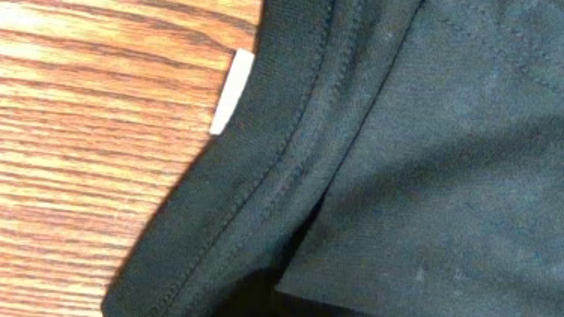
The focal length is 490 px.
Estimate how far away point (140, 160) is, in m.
0.149
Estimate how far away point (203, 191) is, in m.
0.154
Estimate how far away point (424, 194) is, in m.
0.161
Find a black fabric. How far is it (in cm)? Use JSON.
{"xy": [515, 172], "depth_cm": 16.0}
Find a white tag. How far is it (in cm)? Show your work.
Pixel: (239, 68)
Edge pixels: (217, 134), (246, 51)
Size in the image = sqrt((246 - 217)**2 + (134 - 51)**2) = 88 px
Actual size ~ 2.6 cm
Depth = focal length * actual size / size in the image = 490 * 2.6 / 88 = 14.5 cm
